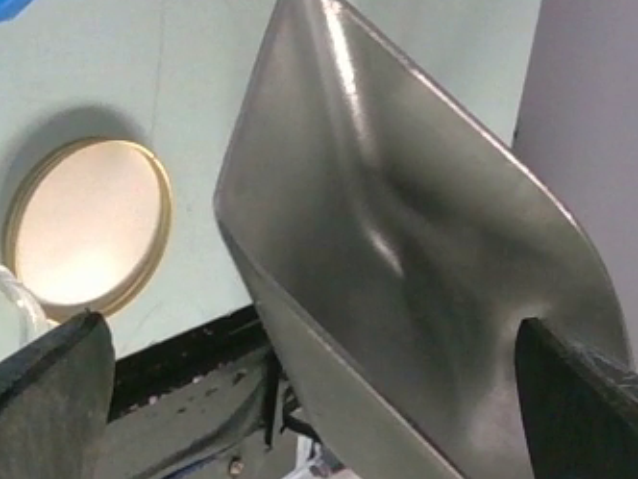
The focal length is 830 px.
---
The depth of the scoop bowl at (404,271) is 0.186 m.
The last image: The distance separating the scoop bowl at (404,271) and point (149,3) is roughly 0.223 m.
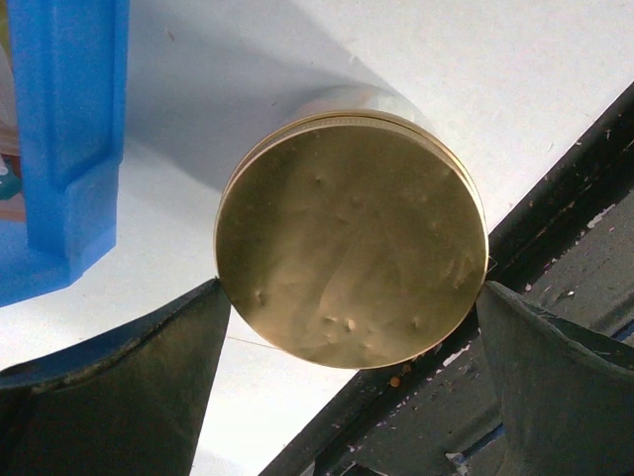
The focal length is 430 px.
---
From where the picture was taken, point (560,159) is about 0.173 m away.
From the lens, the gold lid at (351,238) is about 0.124 m away.
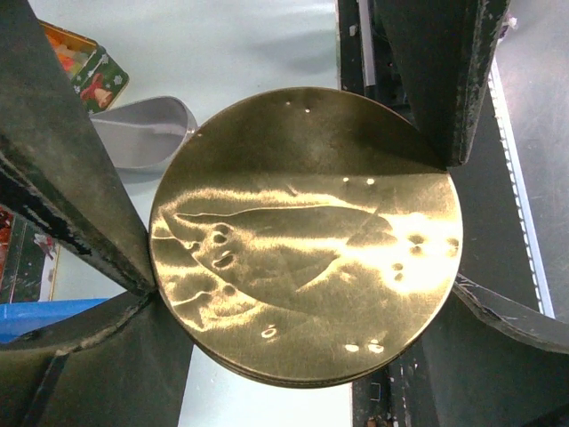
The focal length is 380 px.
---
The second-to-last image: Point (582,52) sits 0.152 m from the camera.
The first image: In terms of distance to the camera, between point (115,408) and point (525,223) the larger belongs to point (115,408).
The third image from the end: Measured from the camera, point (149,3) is 0.357 m away.
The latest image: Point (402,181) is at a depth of 0.100 m.
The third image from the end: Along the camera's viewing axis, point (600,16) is 0.744 m out.
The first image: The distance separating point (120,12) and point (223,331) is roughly 0.217 m.
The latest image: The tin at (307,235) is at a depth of 0.096 m.
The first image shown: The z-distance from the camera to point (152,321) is 0.425 m.
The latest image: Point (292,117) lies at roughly 0.109 m from the camera.
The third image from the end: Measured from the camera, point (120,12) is 0.346 m away.
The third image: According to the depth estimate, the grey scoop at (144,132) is 0.432 m from the camera.
